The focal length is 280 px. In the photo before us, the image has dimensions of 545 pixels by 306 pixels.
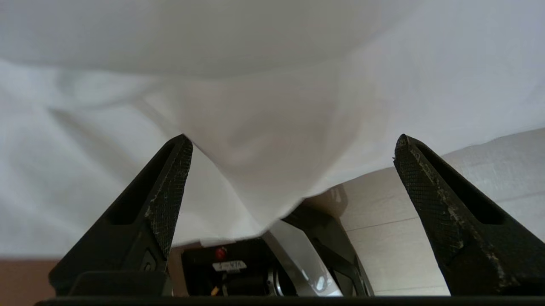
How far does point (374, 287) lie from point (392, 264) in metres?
0.114

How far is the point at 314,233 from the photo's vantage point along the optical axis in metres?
0.623

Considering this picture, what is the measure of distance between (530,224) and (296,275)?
1.843 ft

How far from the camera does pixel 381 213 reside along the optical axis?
773 millimetres

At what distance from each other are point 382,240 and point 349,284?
23.4cm

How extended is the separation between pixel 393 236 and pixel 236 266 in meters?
0.448

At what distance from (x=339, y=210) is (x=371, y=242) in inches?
5.40

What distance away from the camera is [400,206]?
0.746 meters

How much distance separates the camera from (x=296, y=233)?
1.997 ft

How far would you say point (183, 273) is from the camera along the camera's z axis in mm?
773

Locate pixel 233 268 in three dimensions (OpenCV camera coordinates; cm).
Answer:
(-10.5, 30.0, 71.0)

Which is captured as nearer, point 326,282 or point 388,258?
point 326,282

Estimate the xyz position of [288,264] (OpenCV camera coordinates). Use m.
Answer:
(0.035, 0.255, 0.622)

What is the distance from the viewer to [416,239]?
0.753 meters

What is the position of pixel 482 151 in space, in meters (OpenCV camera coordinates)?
(0.489, -0.002, 0.637)

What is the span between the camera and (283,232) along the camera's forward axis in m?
0.614

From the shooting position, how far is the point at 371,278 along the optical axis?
2.804ft

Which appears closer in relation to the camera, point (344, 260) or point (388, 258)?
point (344, 260)

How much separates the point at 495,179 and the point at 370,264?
416 mm

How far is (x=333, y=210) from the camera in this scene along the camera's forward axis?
82.3cm
